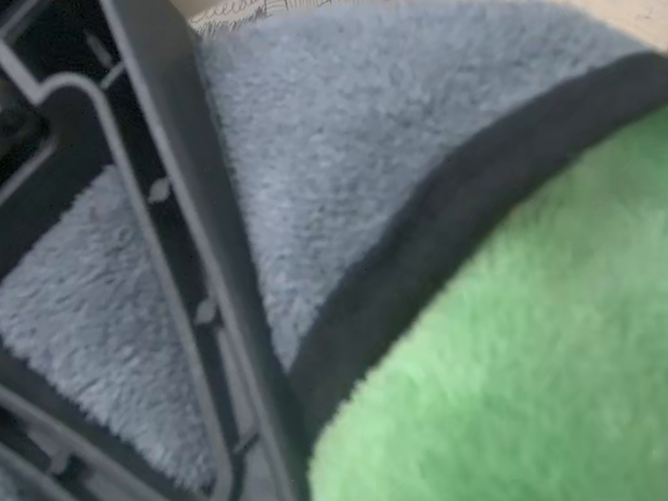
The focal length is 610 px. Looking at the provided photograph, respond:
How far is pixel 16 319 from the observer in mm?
86

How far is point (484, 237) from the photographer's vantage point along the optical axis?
7.0cm

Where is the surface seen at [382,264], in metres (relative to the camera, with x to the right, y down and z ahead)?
(0.005, 0.001, 0.073)

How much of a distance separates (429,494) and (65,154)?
2.45 inches

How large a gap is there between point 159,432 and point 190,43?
56mm

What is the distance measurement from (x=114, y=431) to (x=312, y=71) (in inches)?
2.08

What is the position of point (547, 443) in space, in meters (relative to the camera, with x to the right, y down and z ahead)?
(0.021, 0.018, 0.064)

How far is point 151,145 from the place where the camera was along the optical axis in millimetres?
84

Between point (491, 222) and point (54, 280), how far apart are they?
0.06m

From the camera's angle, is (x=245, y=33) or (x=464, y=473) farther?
(x=245, y=33)

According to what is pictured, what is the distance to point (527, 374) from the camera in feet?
0.21

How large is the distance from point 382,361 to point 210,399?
2.2cm

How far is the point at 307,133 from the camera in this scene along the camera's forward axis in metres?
0.08

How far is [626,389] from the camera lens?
67 millimetres

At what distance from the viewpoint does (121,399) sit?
3.20 inches

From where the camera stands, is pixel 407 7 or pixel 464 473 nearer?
pixel 464 473

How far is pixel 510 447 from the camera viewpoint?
0.06 metres

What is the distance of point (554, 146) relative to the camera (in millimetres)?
70

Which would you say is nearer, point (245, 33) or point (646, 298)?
point (646, 298)

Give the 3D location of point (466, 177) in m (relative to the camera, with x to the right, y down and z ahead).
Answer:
(0.015, -0.008, 0.071)
